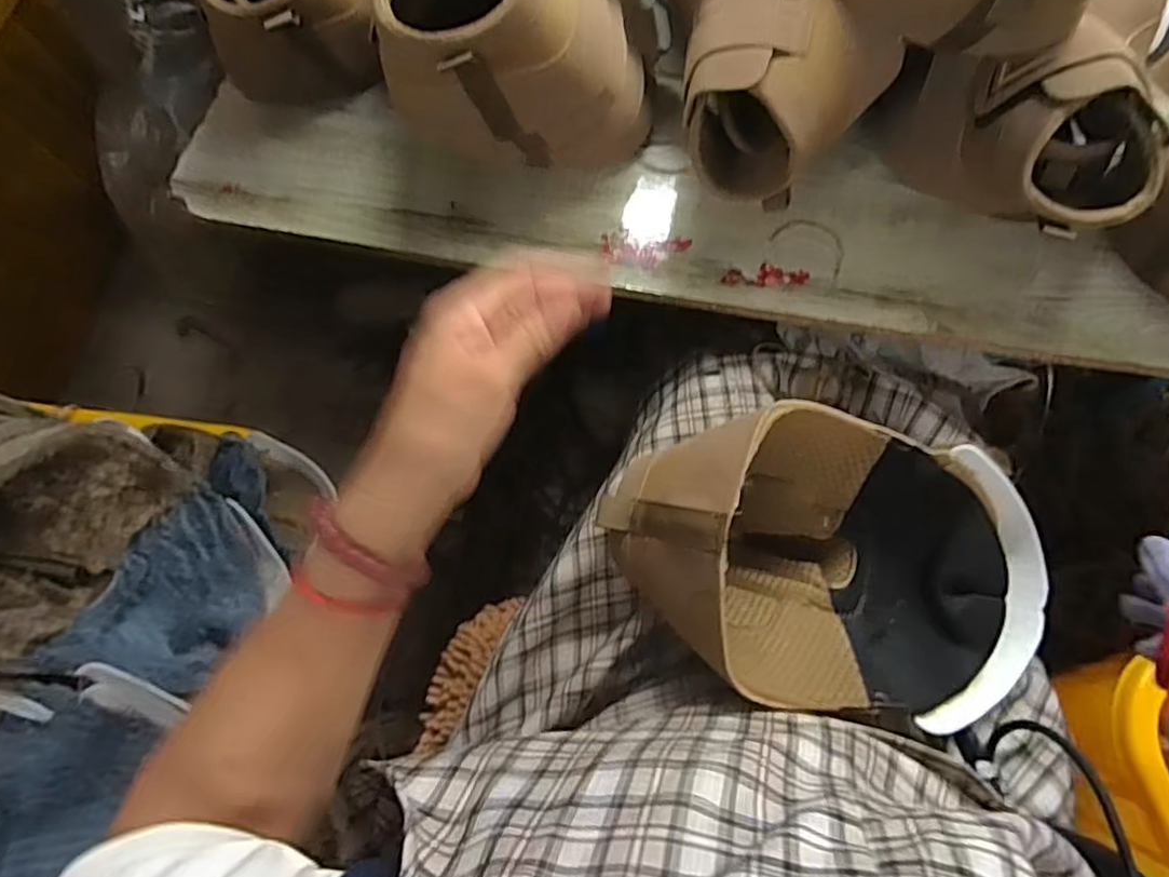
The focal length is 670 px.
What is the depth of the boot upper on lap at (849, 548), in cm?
39.5
